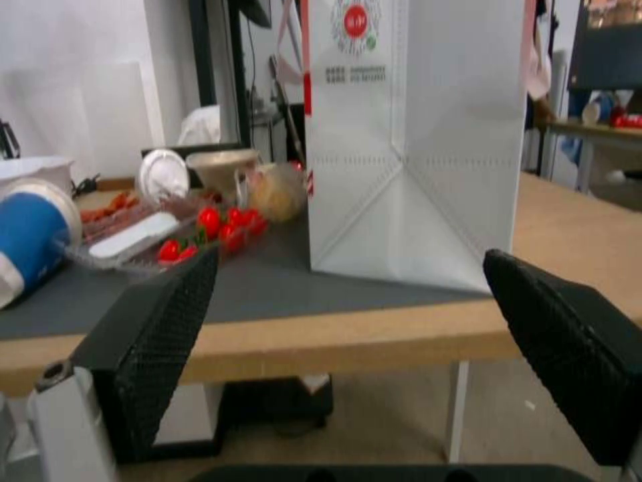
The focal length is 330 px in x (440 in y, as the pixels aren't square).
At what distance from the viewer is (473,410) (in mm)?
1165

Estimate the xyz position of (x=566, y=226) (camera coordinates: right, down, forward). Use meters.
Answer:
(0.287, -0.015, 0.379)

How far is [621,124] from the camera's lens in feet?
3.634

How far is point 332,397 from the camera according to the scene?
3.864 ft

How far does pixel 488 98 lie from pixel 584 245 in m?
0.181

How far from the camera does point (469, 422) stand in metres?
1.129

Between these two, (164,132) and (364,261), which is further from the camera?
(164,132)

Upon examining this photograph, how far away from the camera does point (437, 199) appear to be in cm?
28.7

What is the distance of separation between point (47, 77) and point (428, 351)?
0.999 m

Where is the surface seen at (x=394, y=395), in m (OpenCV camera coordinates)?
(0.284, 0.441, 1.258)

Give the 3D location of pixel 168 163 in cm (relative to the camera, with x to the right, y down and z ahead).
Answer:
(-26.9, -10.6, 57.3)

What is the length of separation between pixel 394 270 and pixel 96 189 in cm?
81.2

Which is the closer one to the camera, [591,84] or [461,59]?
[461,59]

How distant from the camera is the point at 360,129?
0.298 m

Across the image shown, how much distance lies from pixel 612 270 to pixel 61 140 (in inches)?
43.06

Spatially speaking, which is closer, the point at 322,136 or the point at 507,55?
the point at 507,55

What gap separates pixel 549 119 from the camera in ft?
4.792

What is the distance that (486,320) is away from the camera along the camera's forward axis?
0.810 ft

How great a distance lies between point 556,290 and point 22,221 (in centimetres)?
46.9

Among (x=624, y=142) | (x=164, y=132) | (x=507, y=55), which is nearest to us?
(x=507, y=55)

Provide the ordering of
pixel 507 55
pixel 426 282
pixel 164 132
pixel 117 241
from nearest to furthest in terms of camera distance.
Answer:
pixel 507 55 < pixel 426 282 < pixel 117 241 < pixel 164 132

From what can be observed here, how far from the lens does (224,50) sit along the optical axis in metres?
1.150

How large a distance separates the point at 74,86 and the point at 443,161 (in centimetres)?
91.5
